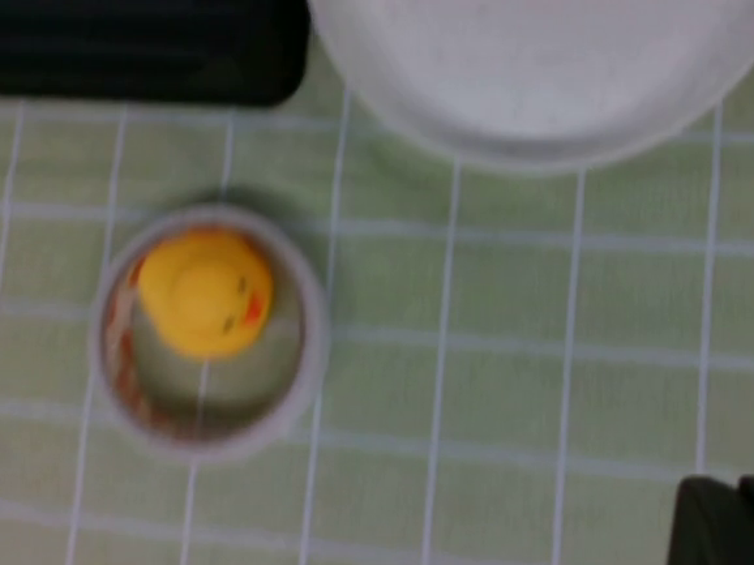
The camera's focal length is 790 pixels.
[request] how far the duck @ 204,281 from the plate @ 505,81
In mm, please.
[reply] The duck @ 204,281 and the plate @ 505,81 sit about 140 millimeters from each other.
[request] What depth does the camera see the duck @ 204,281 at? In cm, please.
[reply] The range from the camera to the duck @ 204,281 is 28.1 centimeters.
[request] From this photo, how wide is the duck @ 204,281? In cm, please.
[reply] In reality, the duck @ 204,281 is 5.1 centimeters wide.
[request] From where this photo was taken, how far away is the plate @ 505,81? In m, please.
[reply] The z-distance from the camera to the plate @ 505,81 is 0.312 meters.
